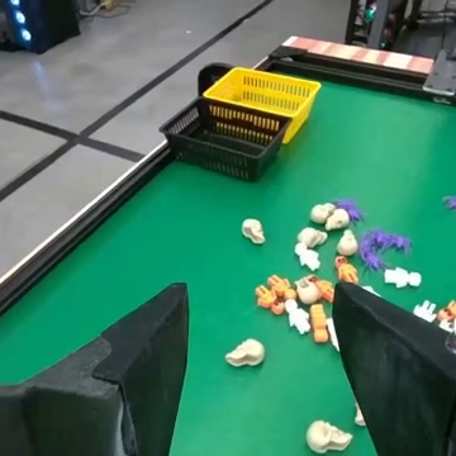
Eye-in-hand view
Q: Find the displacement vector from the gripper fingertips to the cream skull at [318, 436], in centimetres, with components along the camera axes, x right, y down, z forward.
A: 6.1, 13.5, 19.6
